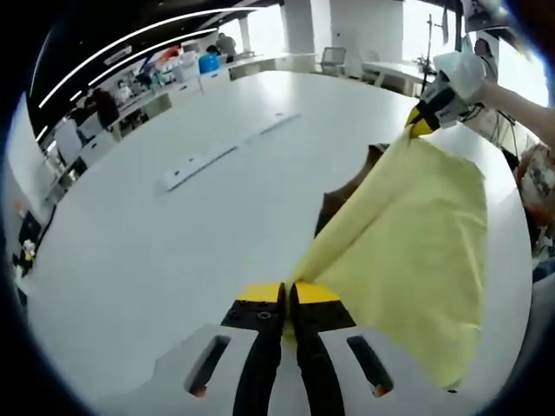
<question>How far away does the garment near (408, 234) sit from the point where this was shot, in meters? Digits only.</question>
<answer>0.143</answer>
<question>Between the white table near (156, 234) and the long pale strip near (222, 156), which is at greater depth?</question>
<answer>long pale strip</answer>
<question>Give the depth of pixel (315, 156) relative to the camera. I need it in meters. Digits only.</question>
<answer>0.238</answer>
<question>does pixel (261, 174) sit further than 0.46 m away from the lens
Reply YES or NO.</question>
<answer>NO</answer>
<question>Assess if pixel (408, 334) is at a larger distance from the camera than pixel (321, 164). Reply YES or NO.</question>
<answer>NO</answer>
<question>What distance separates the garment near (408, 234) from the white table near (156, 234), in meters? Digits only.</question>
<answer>0.268</answer>
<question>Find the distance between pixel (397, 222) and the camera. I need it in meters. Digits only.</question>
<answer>0.154</answer>
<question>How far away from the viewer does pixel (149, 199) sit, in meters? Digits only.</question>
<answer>0.216</answer>
